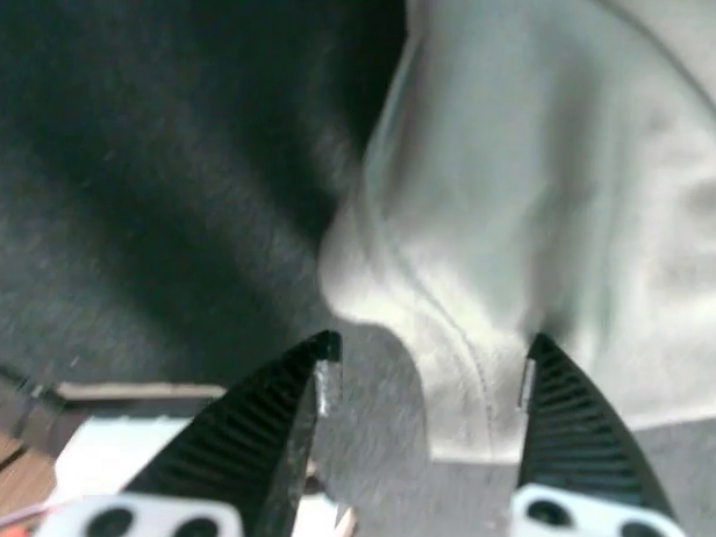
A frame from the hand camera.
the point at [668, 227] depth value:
12 centimetres
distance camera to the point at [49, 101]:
13 centimetres
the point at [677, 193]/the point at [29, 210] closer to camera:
the point at [677, 193]
